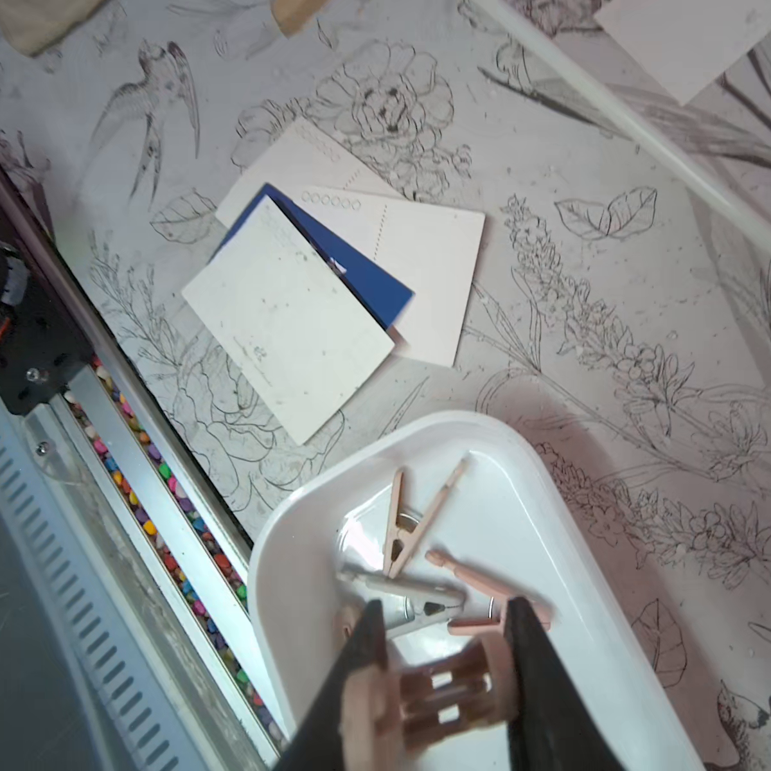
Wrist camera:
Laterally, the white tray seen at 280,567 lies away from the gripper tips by 9.0 cm left.
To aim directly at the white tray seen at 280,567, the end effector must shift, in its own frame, down.
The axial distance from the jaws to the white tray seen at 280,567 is 10.2 cm.
